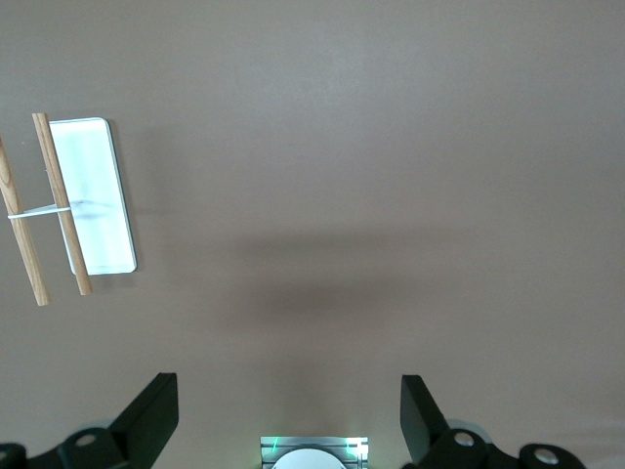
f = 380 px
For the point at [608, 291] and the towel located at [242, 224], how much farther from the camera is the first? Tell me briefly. I can't tell, because I don't see any towel.
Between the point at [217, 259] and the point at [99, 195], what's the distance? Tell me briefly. Around 209mm.
